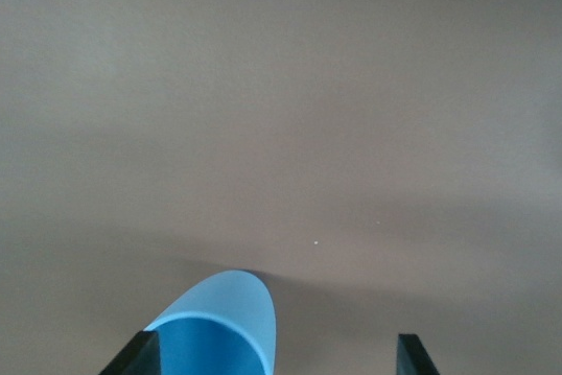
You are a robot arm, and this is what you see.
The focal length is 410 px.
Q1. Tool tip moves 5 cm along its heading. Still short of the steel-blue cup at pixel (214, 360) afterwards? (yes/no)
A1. Yes.

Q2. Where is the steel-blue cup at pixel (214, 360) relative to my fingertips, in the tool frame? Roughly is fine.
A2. Shift 5 cm left, 7 cm down and 11 cm forward.

